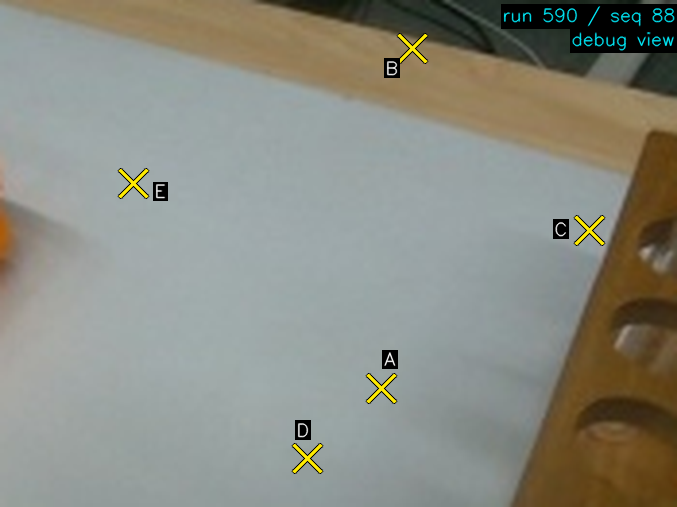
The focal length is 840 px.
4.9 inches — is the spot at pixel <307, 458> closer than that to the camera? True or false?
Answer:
False
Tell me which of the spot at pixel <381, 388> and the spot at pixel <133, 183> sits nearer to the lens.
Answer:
spot at pixel <381, 388>
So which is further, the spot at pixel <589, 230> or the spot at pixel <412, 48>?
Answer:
spot at pixel <412, 48>
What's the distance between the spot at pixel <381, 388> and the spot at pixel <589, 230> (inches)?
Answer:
4.5
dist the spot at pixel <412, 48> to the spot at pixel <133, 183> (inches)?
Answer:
7.7
